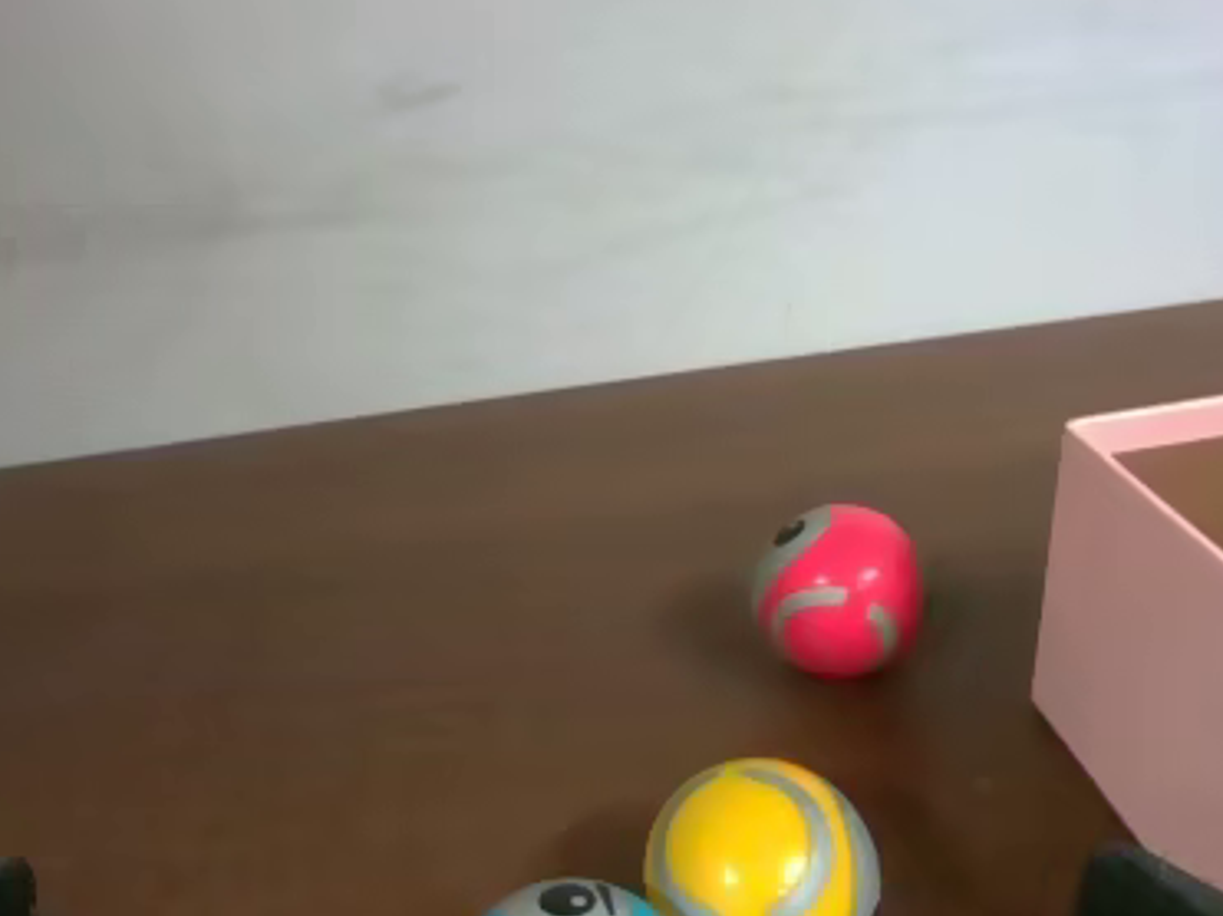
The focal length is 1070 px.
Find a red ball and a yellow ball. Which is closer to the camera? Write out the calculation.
Red ball: at (835, 591), depth ≈ 34.8 cm
Yellow ball: at (759, 845), depth ≈ 25.0 cm
Depths: 25.0 < 34.8
Closer to the camera: yellow ball
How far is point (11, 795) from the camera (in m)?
0.380
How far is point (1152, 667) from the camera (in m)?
0.282
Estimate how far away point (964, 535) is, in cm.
44.3
